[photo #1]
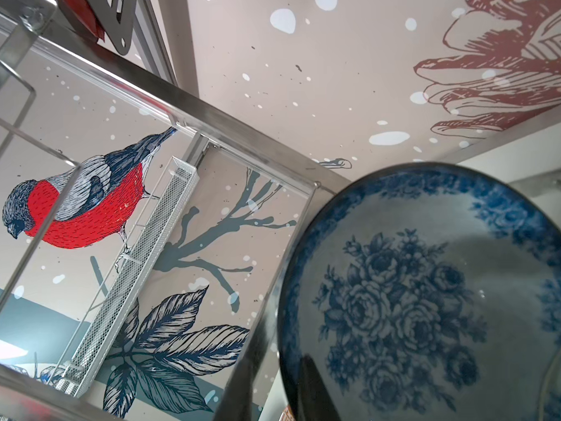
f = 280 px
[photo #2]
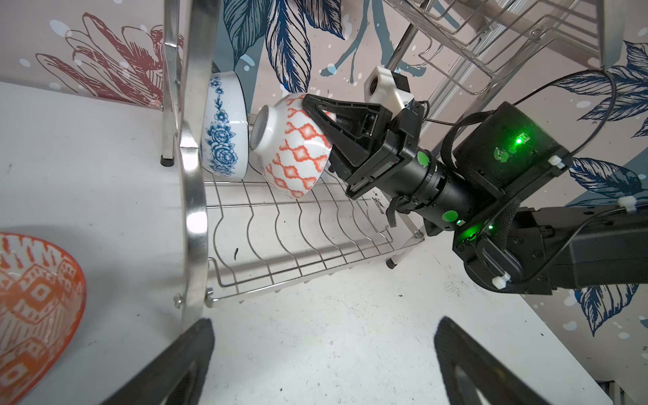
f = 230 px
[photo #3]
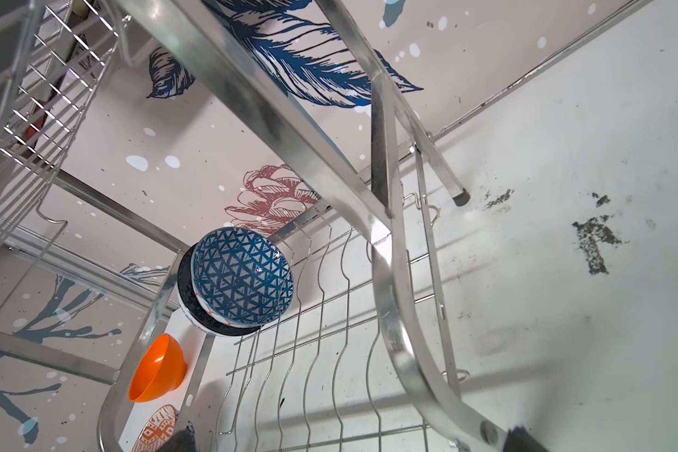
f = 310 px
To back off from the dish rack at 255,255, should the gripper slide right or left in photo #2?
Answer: Right.
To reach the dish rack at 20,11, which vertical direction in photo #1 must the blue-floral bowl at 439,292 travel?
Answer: Up.
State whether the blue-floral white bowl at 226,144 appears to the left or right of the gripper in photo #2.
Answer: Left.
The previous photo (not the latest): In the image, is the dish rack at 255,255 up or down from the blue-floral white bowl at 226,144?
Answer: Down.
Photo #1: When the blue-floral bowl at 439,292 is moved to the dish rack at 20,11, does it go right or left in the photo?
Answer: Left.
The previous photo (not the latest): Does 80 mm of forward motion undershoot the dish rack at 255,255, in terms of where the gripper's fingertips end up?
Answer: Yes.
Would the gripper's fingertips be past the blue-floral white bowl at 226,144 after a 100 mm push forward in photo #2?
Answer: No.
